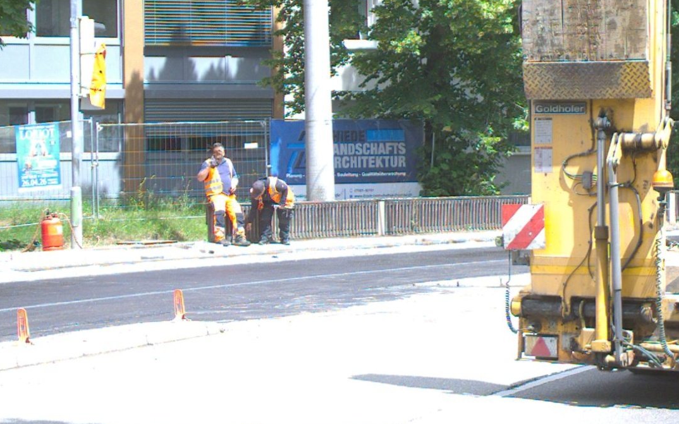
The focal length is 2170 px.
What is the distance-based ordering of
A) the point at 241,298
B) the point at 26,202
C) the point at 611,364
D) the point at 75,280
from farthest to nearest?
the point at 26,202 > the point at 75,280 > the point at 241,298 > the point at 611,364

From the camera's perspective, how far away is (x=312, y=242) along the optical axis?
34105mm

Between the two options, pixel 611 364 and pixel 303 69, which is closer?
pixel 611 364

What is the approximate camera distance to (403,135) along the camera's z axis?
42675 mm

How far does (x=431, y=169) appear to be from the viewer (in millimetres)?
42945

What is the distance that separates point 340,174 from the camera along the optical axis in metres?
35.8

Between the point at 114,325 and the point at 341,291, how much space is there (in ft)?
16.5

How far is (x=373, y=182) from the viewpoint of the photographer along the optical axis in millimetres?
42407

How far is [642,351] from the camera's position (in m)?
13.1

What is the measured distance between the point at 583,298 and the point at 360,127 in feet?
95.9

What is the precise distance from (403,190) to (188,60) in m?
9.19

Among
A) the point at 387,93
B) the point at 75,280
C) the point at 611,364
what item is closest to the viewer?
the point at 611,364

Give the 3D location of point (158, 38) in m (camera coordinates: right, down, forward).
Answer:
(-4.16, -3.94, 49.66)

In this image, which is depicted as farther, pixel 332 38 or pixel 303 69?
pixel 303 69

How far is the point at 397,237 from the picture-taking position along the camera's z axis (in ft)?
118

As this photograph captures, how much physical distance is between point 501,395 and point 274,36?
1441 inches

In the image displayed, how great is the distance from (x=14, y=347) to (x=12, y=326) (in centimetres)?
276

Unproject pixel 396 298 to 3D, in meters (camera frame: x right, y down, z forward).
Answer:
(0.61, 0.92, 23.23)

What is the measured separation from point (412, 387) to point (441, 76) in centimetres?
2891

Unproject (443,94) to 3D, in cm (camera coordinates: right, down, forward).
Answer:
(204, -230, 4258)

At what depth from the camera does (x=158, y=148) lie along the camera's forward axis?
4967 centimetres

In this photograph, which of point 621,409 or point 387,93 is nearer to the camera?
point 621,409

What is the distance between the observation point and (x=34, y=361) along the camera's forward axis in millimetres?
15465
